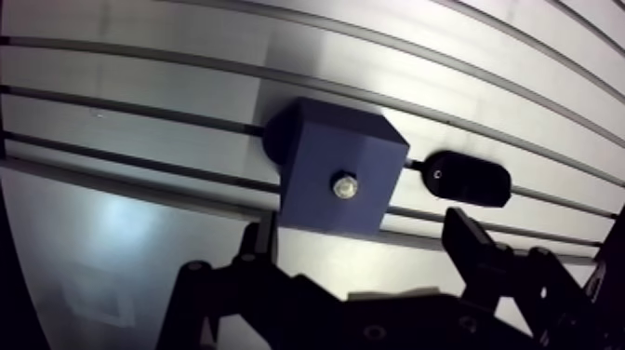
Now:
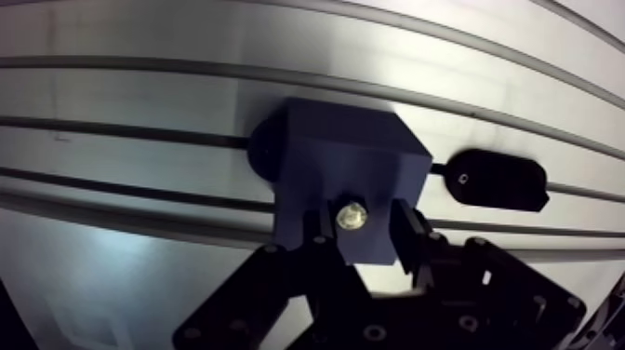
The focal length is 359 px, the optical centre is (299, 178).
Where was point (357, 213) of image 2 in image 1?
[350, 185]
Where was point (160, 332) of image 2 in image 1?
[159, 300]
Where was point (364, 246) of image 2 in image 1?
[352, 215]
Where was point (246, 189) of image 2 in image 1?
[256, 171]
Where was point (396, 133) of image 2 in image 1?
[383, 128]
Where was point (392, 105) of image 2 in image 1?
[382, 109]
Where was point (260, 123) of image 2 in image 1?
[274, 115]
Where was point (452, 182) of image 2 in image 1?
[428, 177]
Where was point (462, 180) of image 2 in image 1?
[437, 175]
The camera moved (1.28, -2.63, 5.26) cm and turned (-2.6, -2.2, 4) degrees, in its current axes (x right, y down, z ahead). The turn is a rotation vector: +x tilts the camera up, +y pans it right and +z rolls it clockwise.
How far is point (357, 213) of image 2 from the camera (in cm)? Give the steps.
Same point in image 1: (350, 185)
Lens distortion: small
Corrected for the turn = (350, 185) rotated by (2.6, 2.2, -4) degrees = (364, 165)
Shift in y = 165 - 213 = -48 px
Pixels from centre = 165 - 178 = -13 px
Depth = (focal length · move down - pixels from centre · move ahead) / shift = (359 · (-2.63) - (-13) · 5.26) / (-48) = (-944.17 - (-68.38)) / (-48) = -875.79 / (-48) = 18.2 cm
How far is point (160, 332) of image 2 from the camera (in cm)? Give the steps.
Same point in image 1: (159, 300)
Lens distortion: too large to triangulate
Estimated depth ≈ 32.8 cm
